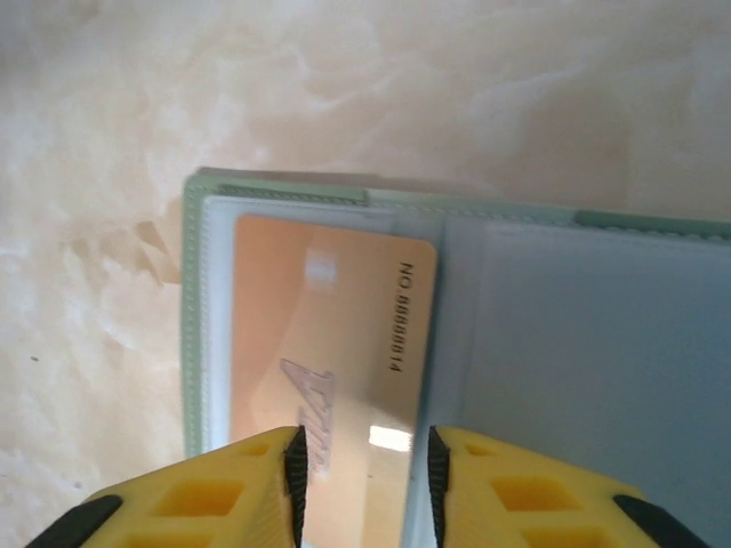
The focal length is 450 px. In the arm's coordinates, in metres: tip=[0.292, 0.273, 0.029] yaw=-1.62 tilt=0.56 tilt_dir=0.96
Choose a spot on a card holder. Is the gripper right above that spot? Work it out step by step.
Card holder: pixel (583, 343)
Going straight down, the gripper lands at: (392, 425)
Gap right in the picture ≈ 0.038 m
Gap up in the picture ≈ 0.025 m
Picture right, in the arm's axes = (cos(yaw), sin(yaw)) = (cos(-1.62), sin(-1.62)) = (-0.049, -0.999)
Picture up, in the arm's axes = (-sin(yaw), cos(yaw)) = (0.999, -0.049)
Move = gap right · picture right + gap up · picture up = 0.038 · (-0.049, -0.999) + 0.025 · (0.999, -0.049) = (0.023, -0.039) m
Goal = tip + move = (0.292, 0.273) + (0.023, -0.039) = (0.315, 0.234) m
Distance to move = √(0.023² + (-0.039)²) = 0.045 m
Lined up (within 0.02 m)? 0.045 ≥ 0.02, so no
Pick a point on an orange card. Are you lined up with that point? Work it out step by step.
Orange card: pixel (320, 331)
Going straight down, the gripper lands at: (392, 425)
Gap right in the picture ≈ -0.019 m
Gap up in the picture ≈ 0.020 m
Picture right, in the arm's axes = (cos(yaw), sin(yaw)) = (cos(-1.62), sin(-1.62)) = (-0.049, -0.999)
Picture up, in the arm's axes = (-sin(yaw), cos(yaw)) = (0.999, -0.049)
Move = gap right · picture right + gap up · picture up = -0.019 · (-0.049, -0.999) + 0.020 · (0.999, -0.049) = (0.021, 0.018) m
Goal = tip + move = (0.292, 0.273) + (0.021, 0.018) = (0.313, 0.291) m
Distance to move = √(0.021² + 0.018²) = 0.028 m
Lined up (within 0.02 m)? 0.028 ≥ 0.02, so no
